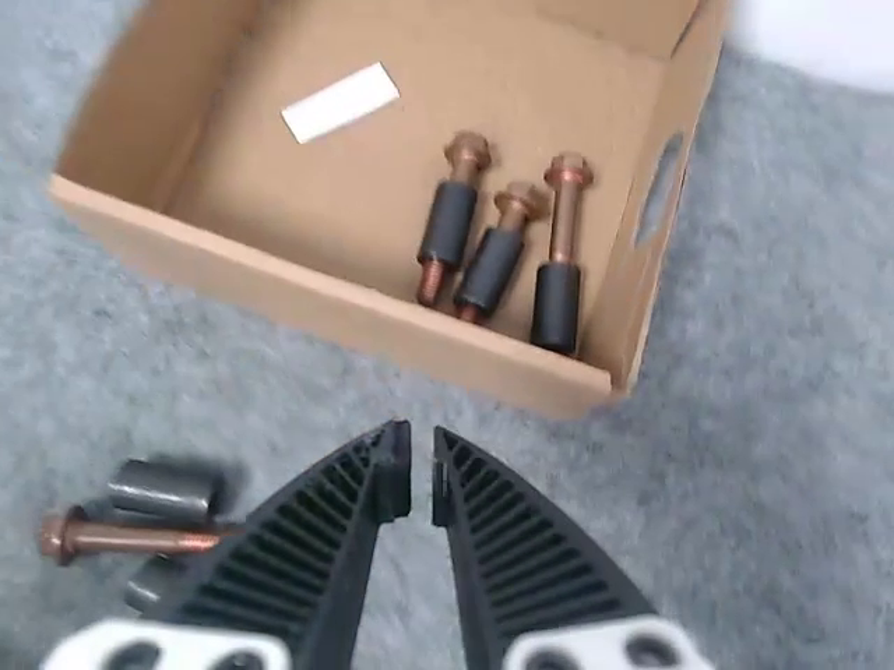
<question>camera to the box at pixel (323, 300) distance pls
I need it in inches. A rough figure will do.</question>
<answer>Estimated at 8 inches.</answer>
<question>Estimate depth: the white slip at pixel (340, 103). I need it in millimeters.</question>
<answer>The white slip at pixel (340, 103) sits about 279 millimeters away.</answer>
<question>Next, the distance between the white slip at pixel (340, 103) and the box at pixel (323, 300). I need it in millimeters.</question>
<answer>Roughly 122 millimeters in a straight line.</answer>
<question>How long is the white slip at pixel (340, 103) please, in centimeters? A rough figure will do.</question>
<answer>It comes to about 5 centimeters.</answer>
